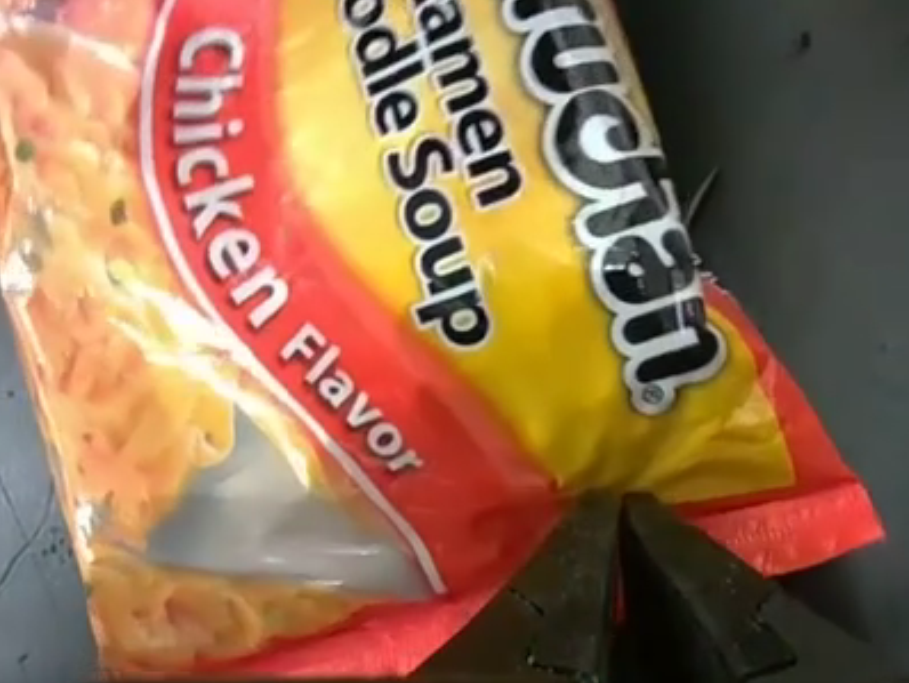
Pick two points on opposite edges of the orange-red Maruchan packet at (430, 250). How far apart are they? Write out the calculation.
Actual size ≈ 9.6 cm
Edge pixels: (28, 372), (671, 178)
Apparent size = sqrt((671 - 28)^2 + (372 - 178)^2) = 672 px
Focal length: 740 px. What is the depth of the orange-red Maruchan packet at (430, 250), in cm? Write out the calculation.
Distance = focal length * actual size / apparent size = 740 * 9.6 / 672 = 10.6 cm
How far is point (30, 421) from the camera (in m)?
0.139
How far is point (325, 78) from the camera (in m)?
0.100
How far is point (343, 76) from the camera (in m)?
0.099
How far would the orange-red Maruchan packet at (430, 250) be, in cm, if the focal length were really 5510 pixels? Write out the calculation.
Distance = focal length * actual size / apparent size = 5510 * 9.6 / 672 = 78.7 cm
